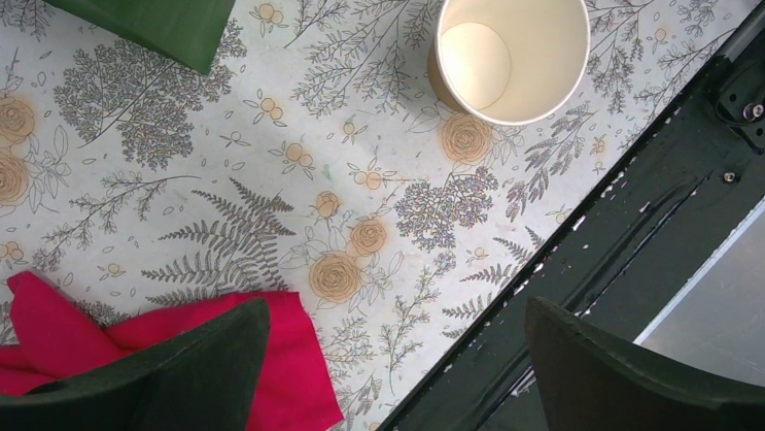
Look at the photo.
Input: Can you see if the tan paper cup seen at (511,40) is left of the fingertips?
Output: No
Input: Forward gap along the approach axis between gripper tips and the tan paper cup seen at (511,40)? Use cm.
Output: 22.6 cm
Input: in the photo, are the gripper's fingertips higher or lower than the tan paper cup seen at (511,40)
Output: Lower
